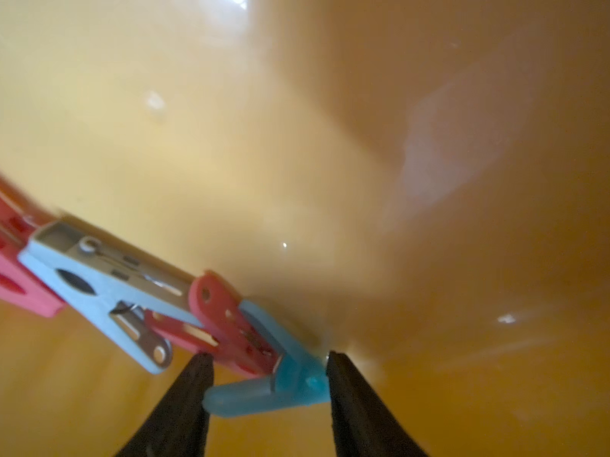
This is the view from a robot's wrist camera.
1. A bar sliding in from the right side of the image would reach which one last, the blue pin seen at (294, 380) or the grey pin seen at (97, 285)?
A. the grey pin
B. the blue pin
A
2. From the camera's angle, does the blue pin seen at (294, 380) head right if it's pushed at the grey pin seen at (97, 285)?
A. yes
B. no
B
